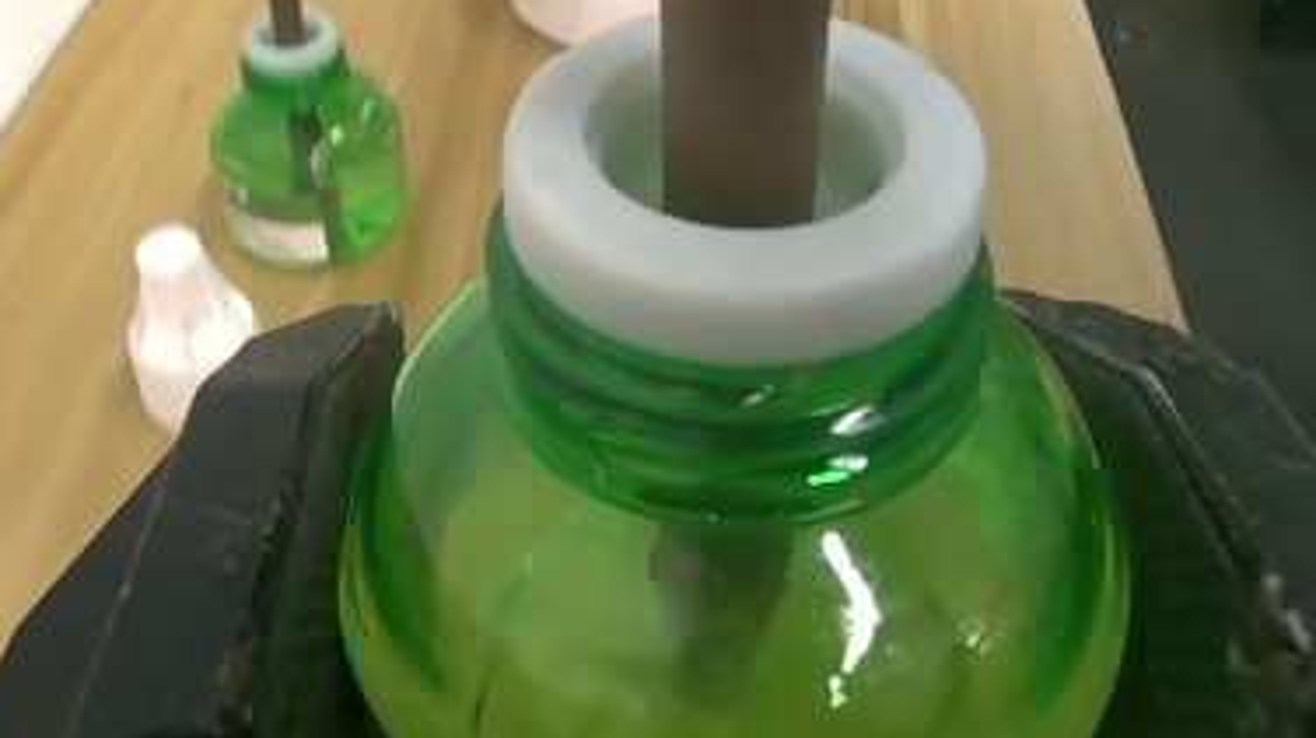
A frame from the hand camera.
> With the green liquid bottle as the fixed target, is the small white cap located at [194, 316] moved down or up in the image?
Up.
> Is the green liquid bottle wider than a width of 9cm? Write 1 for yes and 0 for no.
0
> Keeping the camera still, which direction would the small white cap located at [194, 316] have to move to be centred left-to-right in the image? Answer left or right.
Right.
